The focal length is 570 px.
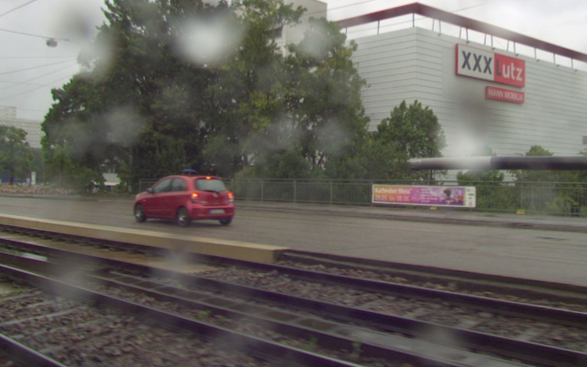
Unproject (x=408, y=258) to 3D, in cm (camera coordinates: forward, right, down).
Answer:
(1037, 209, 132)

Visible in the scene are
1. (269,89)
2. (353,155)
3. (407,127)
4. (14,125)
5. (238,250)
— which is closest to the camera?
(238,250)

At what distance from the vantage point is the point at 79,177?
262ft

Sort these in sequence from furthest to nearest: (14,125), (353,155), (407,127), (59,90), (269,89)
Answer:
(14,125) > (407,127) > (59,90) > (269,89) > (353,155)

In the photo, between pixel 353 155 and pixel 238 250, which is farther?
pixel 353 155

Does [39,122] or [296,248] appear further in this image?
[39,122]

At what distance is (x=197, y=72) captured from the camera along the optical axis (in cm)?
4280

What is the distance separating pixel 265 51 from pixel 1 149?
3493cm

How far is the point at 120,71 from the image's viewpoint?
38.5 m

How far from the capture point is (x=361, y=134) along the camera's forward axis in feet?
117

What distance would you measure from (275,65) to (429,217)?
916 inches

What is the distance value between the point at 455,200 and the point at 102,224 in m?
13.5

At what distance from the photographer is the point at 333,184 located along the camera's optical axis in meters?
31.4

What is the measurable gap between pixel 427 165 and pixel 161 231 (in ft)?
103

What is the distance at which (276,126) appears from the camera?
3763 cm

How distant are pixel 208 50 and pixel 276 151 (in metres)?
11.5

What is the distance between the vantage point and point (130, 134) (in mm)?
38118

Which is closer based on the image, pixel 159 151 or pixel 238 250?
pixel 238 250

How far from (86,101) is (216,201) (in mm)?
30202

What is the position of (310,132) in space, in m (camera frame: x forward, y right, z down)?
(36.74, 1.13, -3.17)

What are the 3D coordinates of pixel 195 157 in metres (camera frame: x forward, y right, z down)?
(39.27, -6.65, -1.77)

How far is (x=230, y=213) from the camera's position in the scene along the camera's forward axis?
50.9ft

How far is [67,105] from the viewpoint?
140 feet
